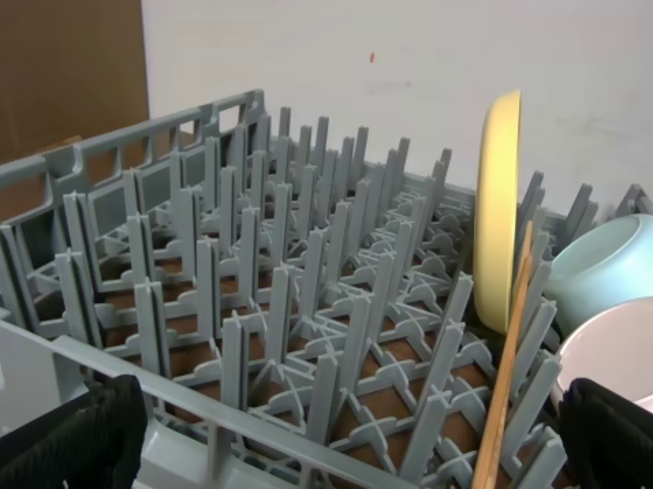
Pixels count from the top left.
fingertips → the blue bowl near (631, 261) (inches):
11.0
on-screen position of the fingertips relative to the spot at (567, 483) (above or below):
above
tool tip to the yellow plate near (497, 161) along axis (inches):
7.2
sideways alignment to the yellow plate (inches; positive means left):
-3.3
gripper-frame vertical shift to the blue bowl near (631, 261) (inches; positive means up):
-2.8
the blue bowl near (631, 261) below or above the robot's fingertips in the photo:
above
